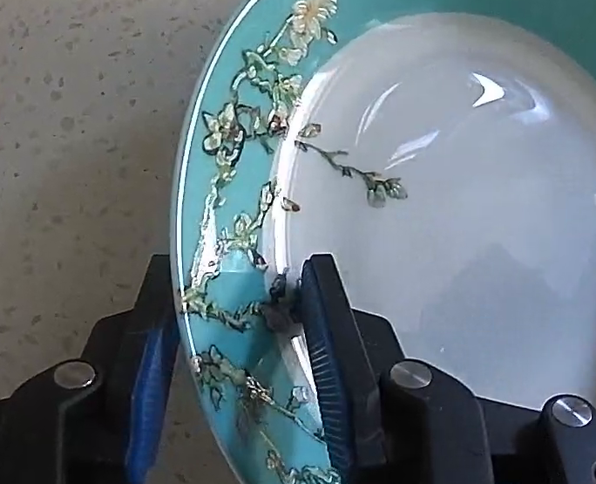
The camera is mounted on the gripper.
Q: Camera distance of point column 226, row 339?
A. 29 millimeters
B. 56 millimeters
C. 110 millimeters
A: C.
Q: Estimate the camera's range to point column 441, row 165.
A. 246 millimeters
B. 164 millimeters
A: B.
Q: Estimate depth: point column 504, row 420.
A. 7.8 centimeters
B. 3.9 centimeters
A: A.
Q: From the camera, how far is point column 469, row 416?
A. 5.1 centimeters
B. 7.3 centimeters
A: B.
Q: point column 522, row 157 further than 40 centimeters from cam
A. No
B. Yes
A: A.
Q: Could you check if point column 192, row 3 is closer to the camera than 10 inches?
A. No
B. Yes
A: B.
